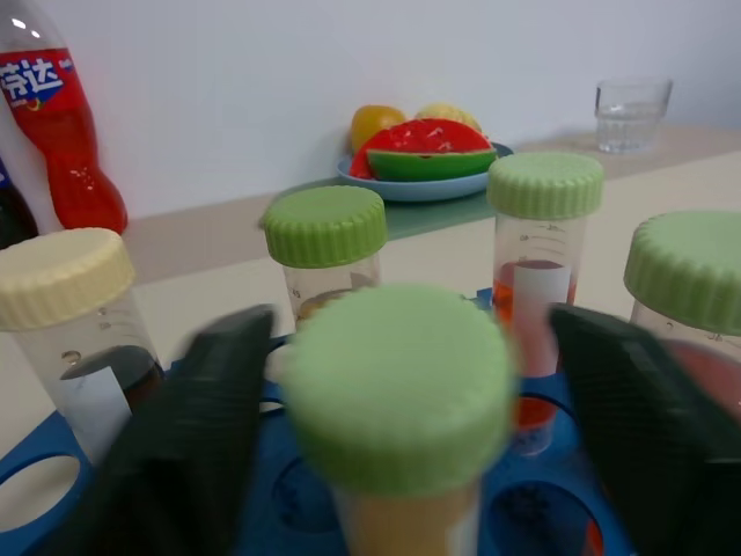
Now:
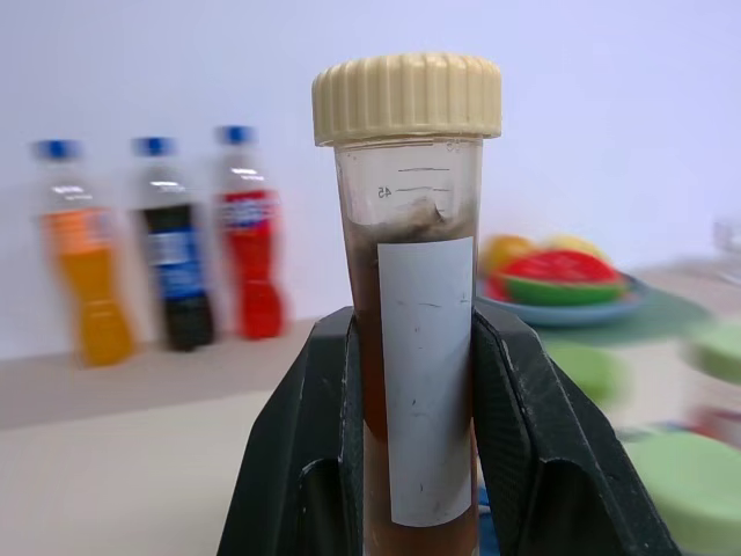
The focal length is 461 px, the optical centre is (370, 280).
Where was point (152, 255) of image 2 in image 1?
out of view
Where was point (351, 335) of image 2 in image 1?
on the gripper
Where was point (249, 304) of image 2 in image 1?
[70, 200]
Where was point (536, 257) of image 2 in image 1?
[404, 129]
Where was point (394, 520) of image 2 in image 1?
moved
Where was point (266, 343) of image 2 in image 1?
hidden
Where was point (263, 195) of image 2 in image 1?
[57, 57]
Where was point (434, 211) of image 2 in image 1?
out of view
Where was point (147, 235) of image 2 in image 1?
out of view
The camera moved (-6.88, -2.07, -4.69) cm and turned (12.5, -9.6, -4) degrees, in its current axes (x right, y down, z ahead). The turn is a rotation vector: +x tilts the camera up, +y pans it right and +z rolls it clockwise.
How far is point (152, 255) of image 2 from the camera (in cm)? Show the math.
Match in image 1: out of view, so can't triangulate
Depth ≈ 49.9 cm
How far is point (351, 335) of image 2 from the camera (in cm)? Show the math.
Match in image 1: it moves with the camera, so can't triangulate
Depth ≈ 8.4 cm
